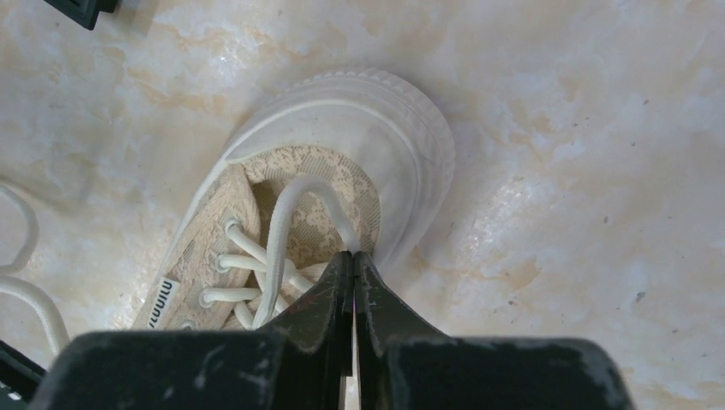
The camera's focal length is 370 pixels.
[request] Of the two, the point at (x=586, y=43) and the point at (x=103, y=131), which one is farther back?
[reply] The point at (x=103, y=131)
[request] What distance separates the point at (x=480, y=161) from the camera, in cm? A rough figure will do.
[reply] Approximately 18 cm
[request] how much behind the point at (x=535, y=71) is the point at (x=521, y=297)
Report lengths in cm. A rough figure will do.
[reply] Approximately 3 cm
[request] How far off is the point at (x=704, y=301) from whoever took this picture, in cm? A rough figure will do.
[reply] Approximately 18 cm
[request] What depth does the camera see the point at (x=357, y=146) at, in cm? A rough figure will do.
[reply] Approximately 14 cm
